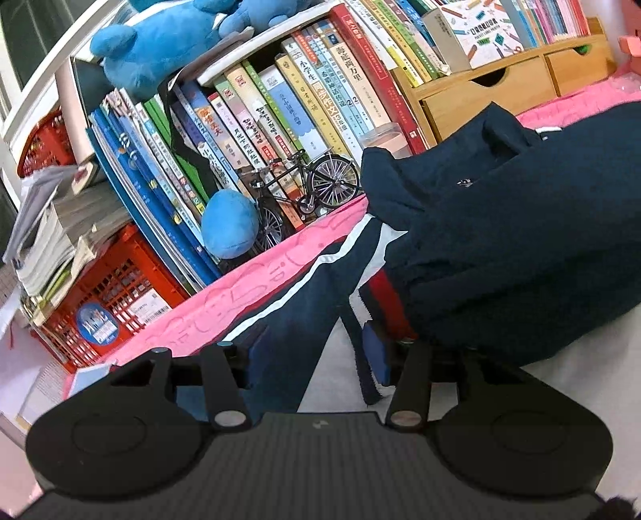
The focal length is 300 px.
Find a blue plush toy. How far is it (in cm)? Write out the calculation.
Position in the image: (230, 221)
Endpoints: (216, 256), (242, 195)
Size in pixels = sqrt((242 - 216)**2 + (256 - 195)**2) = 66 px
Actual size ~ 7.2 cm
Distance from the camera = focal length * actual size / size in pixels = 300 * 7.2 / 66 = 32.7 cm
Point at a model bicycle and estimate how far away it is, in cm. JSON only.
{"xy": [330, 179], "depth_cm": 36.0}
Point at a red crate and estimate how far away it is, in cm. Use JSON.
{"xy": [130, 269], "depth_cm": 32.7}
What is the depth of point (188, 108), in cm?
29.8
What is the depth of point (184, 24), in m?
0.248
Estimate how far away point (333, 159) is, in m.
0.355
